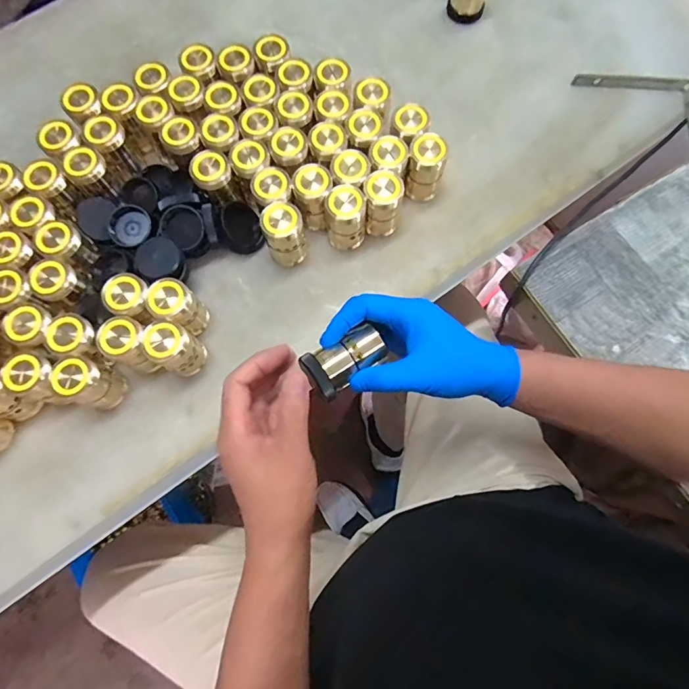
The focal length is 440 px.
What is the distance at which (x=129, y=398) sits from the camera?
0.432 meters

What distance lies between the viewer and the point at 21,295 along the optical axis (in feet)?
1.318

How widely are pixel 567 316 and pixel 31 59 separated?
27.42 inches

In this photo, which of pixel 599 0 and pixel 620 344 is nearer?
pixel 620 344

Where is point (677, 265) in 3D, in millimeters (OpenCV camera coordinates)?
(344, -82, 453)

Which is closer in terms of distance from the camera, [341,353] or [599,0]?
[341,353]

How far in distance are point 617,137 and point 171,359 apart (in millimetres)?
531

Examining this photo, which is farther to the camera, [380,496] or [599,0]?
[380,496]

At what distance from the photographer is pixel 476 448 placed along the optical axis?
1.822 ft

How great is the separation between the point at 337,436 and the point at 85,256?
2.199 feet

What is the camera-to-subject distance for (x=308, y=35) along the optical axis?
52.9 cm

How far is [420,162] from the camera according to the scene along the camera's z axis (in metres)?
0.428

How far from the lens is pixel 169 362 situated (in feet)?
1.285

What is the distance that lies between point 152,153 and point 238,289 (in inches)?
7.66

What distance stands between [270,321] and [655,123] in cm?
47.4

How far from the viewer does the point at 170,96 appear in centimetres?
44.6

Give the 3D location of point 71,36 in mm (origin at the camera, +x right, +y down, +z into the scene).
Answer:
(-337, -381, 541)

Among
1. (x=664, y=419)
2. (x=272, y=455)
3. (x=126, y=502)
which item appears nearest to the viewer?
(x=272, y=455)

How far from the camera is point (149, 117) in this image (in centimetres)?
44.3

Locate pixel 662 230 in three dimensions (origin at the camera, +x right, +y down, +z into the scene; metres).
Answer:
(0.337, -0.121, 0.465)

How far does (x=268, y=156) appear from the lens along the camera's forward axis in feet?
1.415

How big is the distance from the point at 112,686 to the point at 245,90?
1284 millimetres

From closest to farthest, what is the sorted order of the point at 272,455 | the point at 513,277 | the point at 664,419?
1. the point at 272,455
2. the point at 664,419
3. the point at 513,277
